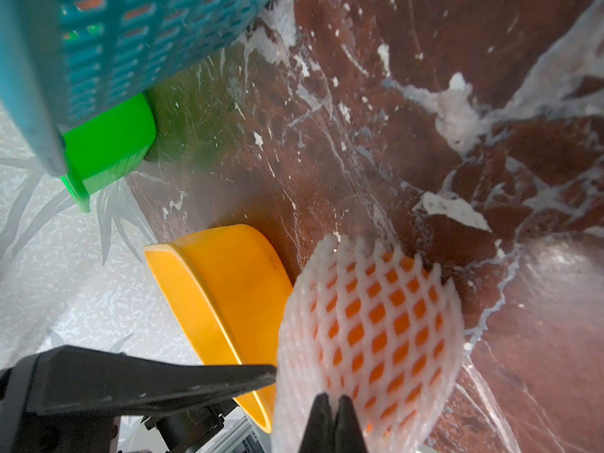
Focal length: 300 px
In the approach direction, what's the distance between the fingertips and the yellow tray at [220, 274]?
roughly 4.3 in
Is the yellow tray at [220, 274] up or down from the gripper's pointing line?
down
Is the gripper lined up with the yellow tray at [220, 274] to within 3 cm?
no
